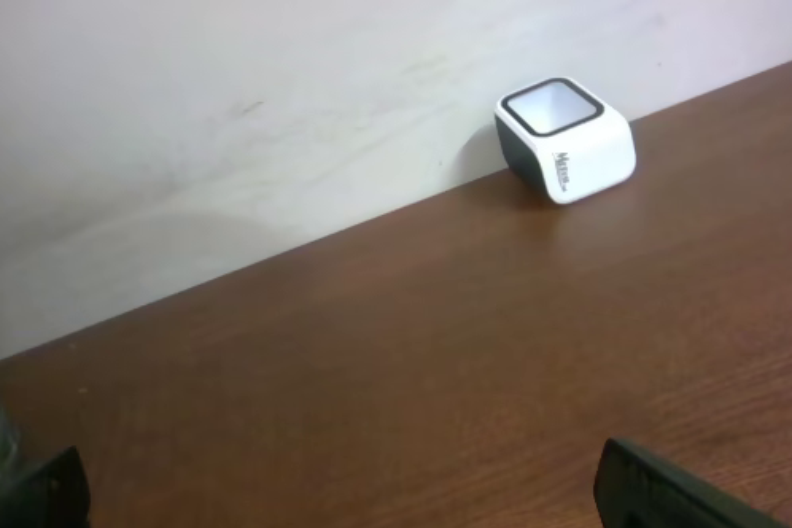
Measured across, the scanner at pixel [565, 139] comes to 12.1 cm.
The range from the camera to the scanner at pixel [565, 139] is 46.8 cm.
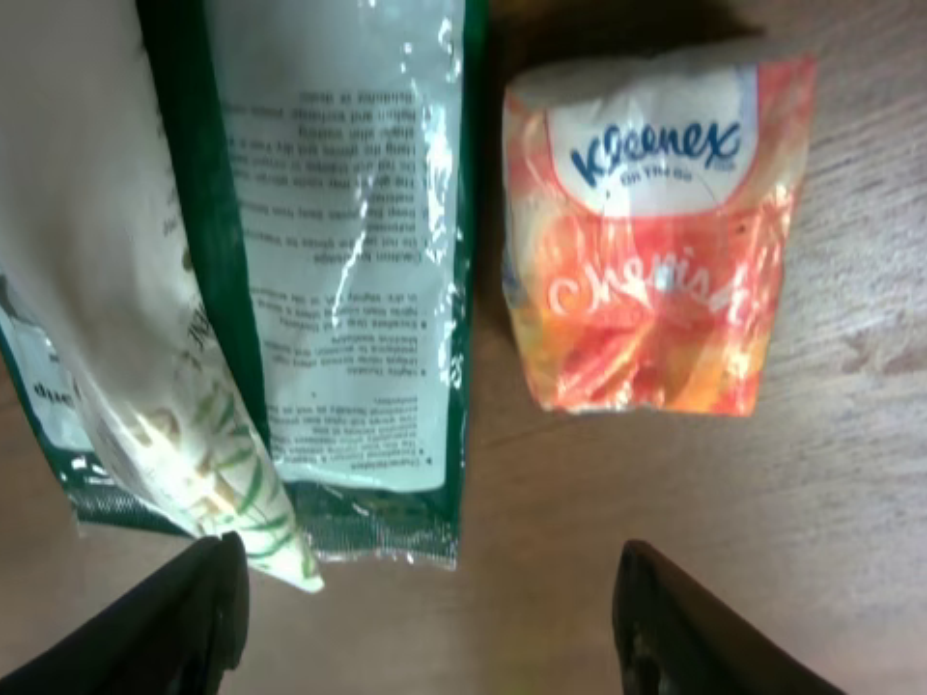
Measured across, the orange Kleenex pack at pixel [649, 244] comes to 5.4 cm.
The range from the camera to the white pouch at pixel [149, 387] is 11.9 cm.
